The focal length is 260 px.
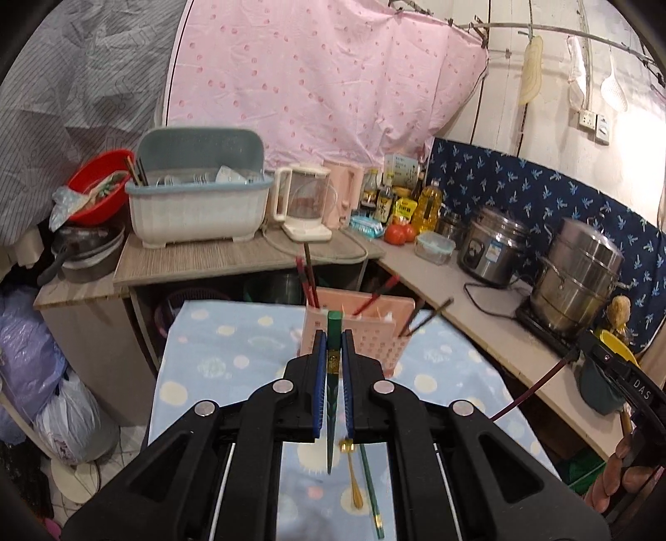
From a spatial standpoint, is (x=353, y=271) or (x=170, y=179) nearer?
(x=170, y=179)

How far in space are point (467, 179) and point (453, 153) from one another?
0.534 ft

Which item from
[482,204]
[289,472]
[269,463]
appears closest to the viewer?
[269,463]

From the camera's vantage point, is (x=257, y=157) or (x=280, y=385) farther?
(x=257, y=157)

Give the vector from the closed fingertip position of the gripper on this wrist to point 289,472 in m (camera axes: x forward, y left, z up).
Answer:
(0.127, 0.058, -0.234)

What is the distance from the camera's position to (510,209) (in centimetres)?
92.7

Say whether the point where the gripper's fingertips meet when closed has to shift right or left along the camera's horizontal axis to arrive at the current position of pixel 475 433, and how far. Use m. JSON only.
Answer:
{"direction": "right", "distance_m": 0.037}

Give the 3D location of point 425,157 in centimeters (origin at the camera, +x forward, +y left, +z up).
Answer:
(127.0, -51.1, 63.0)

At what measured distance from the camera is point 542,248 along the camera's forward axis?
82.2 centimetres

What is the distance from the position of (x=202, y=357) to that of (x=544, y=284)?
89.9 centimetres

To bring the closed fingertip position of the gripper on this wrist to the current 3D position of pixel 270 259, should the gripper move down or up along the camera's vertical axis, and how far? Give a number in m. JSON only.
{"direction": "up", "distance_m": 0.061}

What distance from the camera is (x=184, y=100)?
0.57 metres

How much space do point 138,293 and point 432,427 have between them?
2.335ft

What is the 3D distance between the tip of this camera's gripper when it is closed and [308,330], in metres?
0.27

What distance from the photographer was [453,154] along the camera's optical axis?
112.6 centimetres

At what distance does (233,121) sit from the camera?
705 millimetres

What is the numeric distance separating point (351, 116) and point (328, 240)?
0.55m

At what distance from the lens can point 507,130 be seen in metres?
0.92

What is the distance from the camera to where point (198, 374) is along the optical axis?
1.186 feet

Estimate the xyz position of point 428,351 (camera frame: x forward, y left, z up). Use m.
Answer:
(0.531, -0.215, -0.183)

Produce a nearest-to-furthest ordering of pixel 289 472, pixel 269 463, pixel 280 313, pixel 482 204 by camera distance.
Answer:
pixel 269 463, pixel 289 472, pixel 280 313, pixel 482 204

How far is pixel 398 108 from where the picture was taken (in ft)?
3.31

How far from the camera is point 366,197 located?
1167mm

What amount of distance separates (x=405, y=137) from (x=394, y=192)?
300 millimetres

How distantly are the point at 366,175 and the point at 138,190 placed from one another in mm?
979

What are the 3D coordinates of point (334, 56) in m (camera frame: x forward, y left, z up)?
(0.724, -0.004, 0.815)

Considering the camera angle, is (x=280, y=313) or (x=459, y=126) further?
(x=459, y=126)
